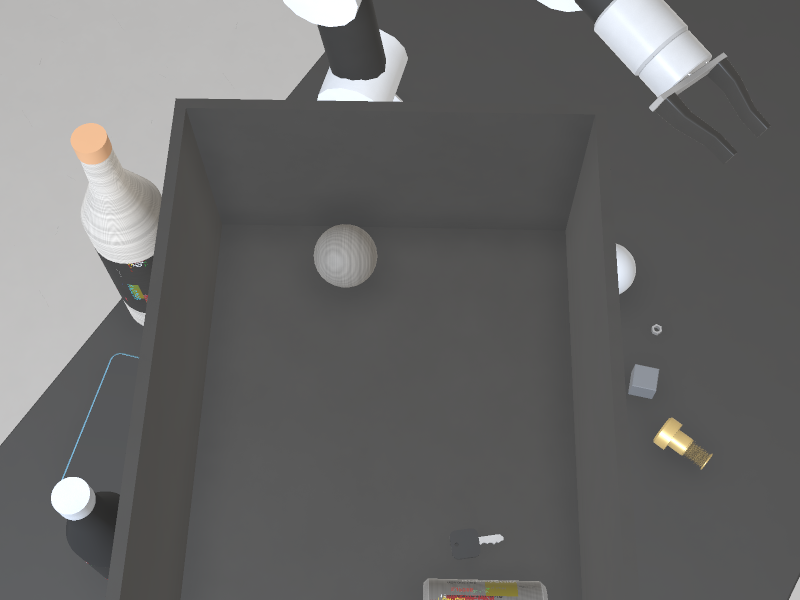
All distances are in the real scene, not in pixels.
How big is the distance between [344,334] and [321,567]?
0.244 m

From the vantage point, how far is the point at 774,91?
1.287m

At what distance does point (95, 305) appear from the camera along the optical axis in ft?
6.206

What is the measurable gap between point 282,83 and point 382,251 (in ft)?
3.239

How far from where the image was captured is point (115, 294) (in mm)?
1900

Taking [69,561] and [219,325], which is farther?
[219,325]

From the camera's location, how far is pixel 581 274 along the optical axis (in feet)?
3.537

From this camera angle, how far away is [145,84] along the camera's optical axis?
209.5 cm

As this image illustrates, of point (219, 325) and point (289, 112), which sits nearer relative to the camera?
point (289, 112)

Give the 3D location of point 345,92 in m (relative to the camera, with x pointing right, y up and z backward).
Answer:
(-0.056, 0.213, -1.126)

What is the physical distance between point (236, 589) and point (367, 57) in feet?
1.757

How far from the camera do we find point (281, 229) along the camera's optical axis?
3.969 feet

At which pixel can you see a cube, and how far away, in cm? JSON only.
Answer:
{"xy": [643, 381], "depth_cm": 110.4}

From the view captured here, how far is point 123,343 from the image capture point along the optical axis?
3.789 ft

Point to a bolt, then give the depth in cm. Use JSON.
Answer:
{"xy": [680, 442], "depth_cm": 107.6}

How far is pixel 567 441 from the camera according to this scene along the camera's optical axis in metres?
1.100

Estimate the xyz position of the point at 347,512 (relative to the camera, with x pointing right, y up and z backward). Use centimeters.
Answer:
(-5.1, -20.7, -107.1)

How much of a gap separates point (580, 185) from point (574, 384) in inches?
7.90

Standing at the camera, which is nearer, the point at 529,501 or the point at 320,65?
the point at 529,501
